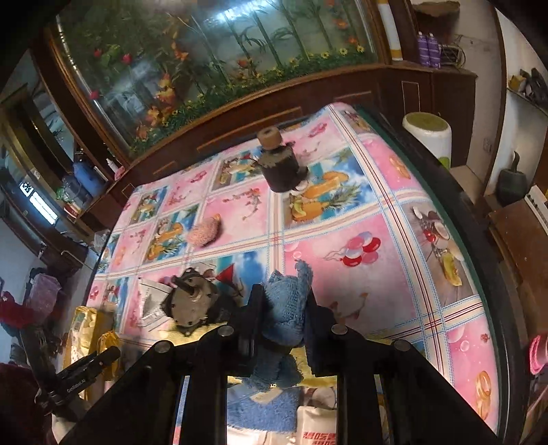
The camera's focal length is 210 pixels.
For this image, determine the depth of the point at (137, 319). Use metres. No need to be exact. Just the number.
0.28
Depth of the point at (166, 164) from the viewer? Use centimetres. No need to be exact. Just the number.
123
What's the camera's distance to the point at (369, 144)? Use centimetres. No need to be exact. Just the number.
29
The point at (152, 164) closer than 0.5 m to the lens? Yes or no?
no
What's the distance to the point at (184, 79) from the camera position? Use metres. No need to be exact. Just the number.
0.87
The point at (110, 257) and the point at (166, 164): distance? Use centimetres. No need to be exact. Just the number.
101
